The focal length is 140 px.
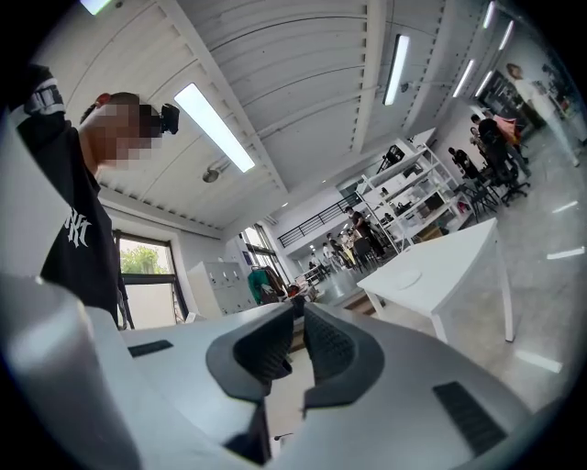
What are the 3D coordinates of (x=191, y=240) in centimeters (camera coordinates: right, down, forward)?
(-206.1, 10.0, 232.6)

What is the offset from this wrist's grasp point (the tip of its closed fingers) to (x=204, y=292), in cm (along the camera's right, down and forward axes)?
(-134.8, 79.0, 161.7)

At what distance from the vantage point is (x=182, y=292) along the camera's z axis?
5.941 ft

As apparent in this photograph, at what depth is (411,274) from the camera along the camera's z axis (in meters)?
0.60

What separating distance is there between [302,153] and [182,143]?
6.708ft

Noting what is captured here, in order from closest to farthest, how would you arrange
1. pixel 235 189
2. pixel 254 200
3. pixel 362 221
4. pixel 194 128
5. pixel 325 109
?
pixel 194 128
pixel 325 109
pixel 235 189
pixel 254 200
pixel 362 221

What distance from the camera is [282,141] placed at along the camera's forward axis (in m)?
2.05

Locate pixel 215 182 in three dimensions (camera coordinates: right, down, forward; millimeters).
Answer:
(-1363, -885, 2040)

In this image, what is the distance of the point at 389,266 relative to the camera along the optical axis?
3.232 ft

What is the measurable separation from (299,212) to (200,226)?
10.470ft

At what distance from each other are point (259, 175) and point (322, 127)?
1.48 m

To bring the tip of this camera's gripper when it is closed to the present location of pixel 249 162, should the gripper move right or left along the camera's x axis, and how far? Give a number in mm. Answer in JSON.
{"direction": "left", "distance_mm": 618}

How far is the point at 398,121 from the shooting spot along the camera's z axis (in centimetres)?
258.2

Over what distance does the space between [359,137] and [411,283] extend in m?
3.21

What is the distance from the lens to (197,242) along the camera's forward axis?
2470 millimetres

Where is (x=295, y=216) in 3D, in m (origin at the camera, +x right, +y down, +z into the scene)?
(-0.022, -0.668, 4.874)

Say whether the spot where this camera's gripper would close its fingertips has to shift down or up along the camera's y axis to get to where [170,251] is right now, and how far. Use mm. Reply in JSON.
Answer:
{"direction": "down", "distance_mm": 239}

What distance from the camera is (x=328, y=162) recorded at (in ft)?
10.29

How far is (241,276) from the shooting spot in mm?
2516

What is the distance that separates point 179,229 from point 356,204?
5.12 m

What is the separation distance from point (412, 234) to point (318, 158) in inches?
96.48

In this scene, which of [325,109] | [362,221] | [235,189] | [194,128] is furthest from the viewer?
[362,221]

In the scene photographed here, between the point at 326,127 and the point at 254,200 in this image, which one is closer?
the point at 326,127

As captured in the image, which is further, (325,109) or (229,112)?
(325,109)

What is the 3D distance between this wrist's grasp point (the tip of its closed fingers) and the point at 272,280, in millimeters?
3723

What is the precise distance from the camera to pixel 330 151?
2.78m

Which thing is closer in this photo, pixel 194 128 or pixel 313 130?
pixel 194 128
